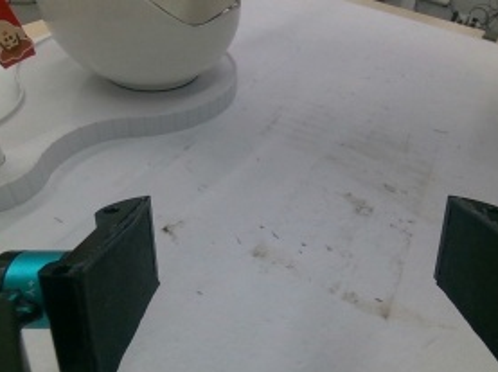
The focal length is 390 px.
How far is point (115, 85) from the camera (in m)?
0.289
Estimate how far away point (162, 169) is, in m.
0.247
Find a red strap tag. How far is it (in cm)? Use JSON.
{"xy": [4, 42], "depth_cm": 17.3}
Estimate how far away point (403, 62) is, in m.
0.431
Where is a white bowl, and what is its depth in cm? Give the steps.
Location: (150, 51)
Endpoints: (60, 44), (229, 44)
Span in the image = 229 - 60 = 169 px
Physical span ≈ 11.1 cm
Distance from the camera = focal length · physical span / span in the image = 390 · 11.1 / 169 = 25.6 cm
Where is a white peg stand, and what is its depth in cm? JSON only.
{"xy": [78, 112], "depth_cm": 25.7}
